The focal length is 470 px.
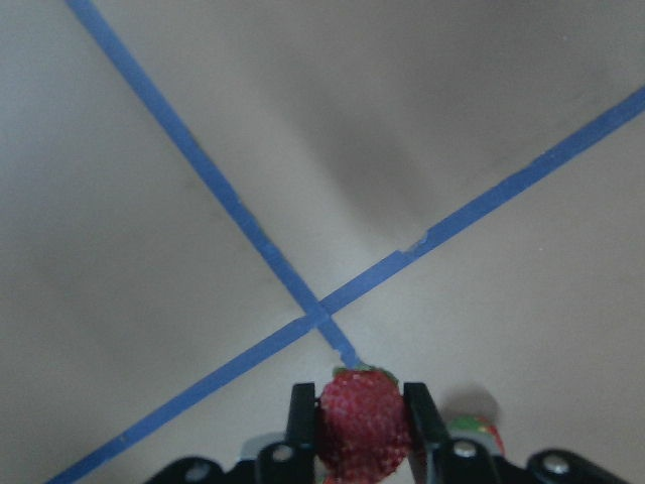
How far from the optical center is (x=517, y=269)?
231 mm

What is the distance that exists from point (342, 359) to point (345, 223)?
0.073 m

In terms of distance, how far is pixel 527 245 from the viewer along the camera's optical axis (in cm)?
22.8

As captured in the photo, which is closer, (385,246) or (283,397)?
(385,246)

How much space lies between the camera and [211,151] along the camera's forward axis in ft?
0.735

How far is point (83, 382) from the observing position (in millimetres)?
259

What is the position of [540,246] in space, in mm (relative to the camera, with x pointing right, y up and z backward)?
(105, -1, -227)

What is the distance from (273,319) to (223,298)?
2.8cm

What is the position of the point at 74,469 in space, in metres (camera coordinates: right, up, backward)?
(-0.147, -0.133, -0.274)

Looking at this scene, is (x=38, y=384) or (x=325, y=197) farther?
(x=38, y=384)

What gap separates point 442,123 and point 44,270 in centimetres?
21.4

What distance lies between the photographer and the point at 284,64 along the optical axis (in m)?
0.213

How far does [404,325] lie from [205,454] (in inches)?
5.38

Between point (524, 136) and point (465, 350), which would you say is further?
point (465, 350)

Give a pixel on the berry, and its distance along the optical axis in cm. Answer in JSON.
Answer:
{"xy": [365, 418], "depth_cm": 14.1}

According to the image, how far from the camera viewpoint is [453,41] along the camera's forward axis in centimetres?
20.7

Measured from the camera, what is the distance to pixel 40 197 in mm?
234

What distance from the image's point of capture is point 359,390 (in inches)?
5.82
